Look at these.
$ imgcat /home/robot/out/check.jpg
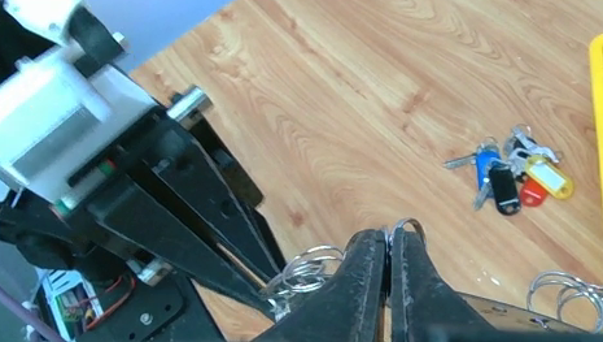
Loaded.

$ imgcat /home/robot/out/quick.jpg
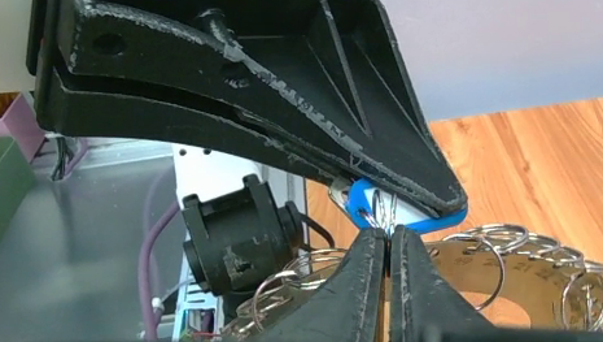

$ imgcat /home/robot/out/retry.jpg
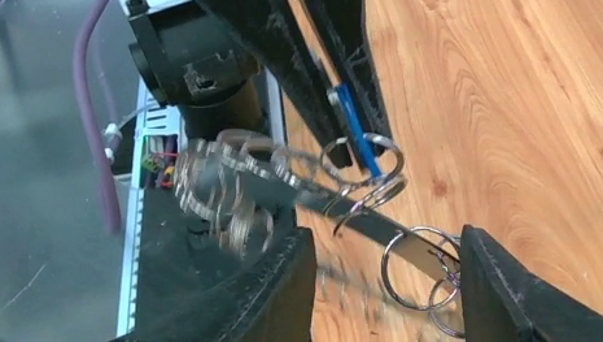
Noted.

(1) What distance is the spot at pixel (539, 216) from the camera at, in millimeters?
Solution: About 403 millimeters
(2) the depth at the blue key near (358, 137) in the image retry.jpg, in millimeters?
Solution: About 121 millimeters
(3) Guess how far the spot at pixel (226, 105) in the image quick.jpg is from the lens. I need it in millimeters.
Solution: About 172 millimeters
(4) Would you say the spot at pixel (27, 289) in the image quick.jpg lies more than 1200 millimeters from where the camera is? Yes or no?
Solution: No
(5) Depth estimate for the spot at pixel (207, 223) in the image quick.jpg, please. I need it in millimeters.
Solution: About 426 millimeters
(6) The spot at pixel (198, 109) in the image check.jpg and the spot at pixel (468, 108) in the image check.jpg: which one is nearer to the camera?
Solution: The spot at pixel (198, 109) in the image check.jpg
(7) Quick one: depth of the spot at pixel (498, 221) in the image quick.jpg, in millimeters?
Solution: About 565 millimeters
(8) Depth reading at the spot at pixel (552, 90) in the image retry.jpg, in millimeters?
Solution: About 473 millimeters
